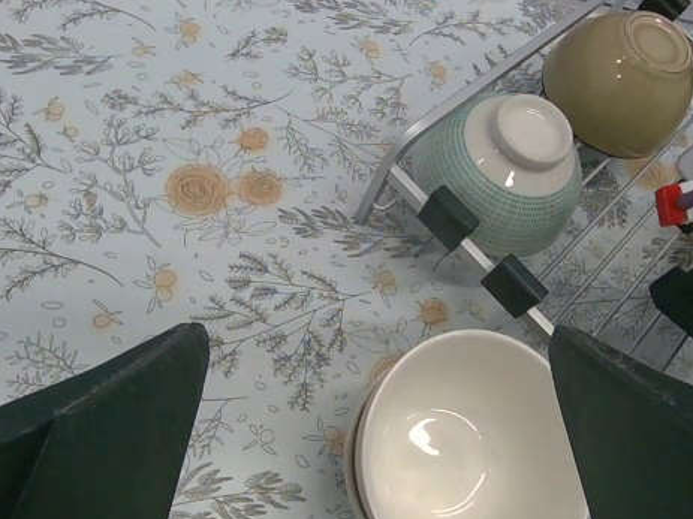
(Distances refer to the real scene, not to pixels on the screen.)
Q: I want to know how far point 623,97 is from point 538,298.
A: Around 174 millimeters
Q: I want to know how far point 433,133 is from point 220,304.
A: Around 165 millimeters
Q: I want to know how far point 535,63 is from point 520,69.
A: Around 18 millimeters
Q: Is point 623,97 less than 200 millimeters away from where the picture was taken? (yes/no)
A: No
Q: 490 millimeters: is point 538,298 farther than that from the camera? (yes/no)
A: No
